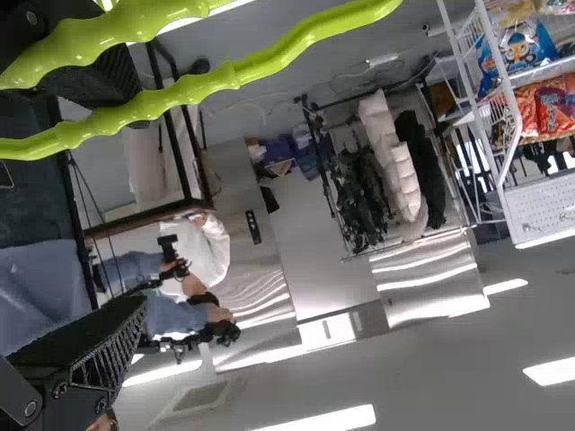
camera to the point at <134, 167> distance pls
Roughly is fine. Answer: 2.1 m
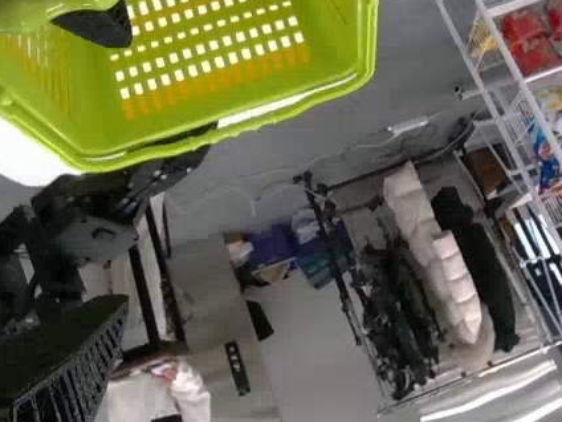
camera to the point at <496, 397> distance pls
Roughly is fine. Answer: 3.5 m
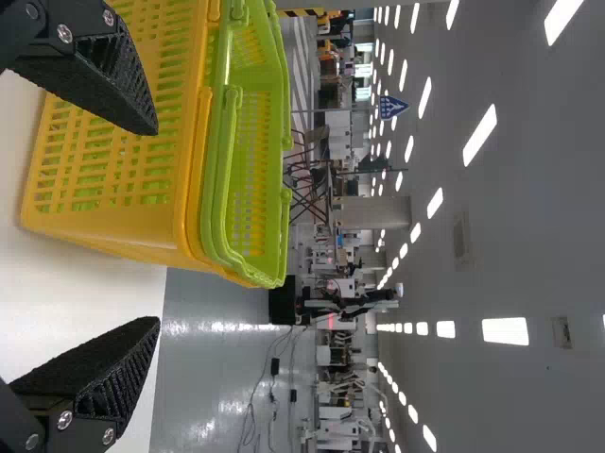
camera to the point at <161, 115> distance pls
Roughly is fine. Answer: 0.3 m
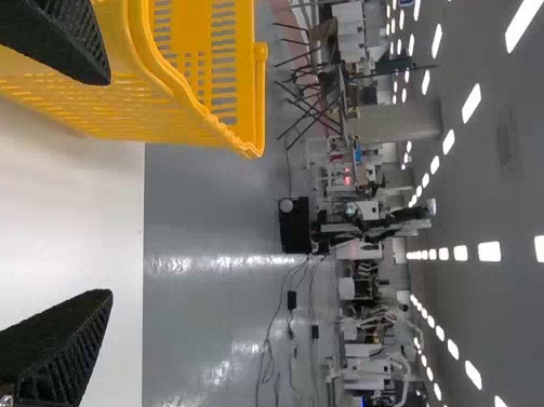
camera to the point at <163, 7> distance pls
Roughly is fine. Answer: 0.5 m
